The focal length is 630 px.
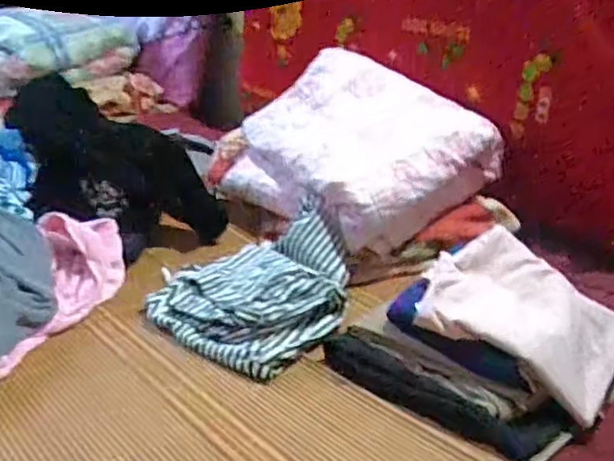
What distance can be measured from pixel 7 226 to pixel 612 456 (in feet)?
2.810

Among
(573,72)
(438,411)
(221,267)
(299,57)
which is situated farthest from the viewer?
(299,57)

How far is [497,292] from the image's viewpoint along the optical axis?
0.767 metres

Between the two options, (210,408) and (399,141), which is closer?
(210,408)

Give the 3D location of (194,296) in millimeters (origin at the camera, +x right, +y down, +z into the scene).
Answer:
(-159, 92, 886)

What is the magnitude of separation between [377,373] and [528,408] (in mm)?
173

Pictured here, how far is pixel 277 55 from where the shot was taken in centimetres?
143.5

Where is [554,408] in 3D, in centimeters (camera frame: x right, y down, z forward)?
(26.6, 19.1, 66.9)

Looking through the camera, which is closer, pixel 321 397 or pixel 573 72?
pixel 321 397

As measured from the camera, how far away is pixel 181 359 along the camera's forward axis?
798 mm

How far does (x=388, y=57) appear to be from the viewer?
4.181 feet

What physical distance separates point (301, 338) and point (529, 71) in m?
0.604

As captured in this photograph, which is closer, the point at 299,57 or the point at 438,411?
the point at 438,411

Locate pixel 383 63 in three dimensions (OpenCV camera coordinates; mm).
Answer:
(156, -340, 1278)

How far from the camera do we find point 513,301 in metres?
0.759

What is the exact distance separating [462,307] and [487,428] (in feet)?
0.457

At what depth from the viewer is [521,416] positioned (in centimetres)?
66.0

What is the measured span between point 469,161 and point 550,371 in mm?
442

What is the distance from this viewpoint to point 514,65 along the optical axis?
1.065 m

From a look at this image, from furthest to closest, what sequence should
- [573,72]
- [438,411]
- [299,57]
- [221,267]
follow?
[299,57]
[573,72]
[221,267]
[438,411]

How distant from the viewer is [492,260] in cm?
82.8

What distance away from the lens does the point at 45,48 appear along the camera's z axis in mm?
1602

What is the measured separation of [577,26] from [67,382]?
3.026 ft
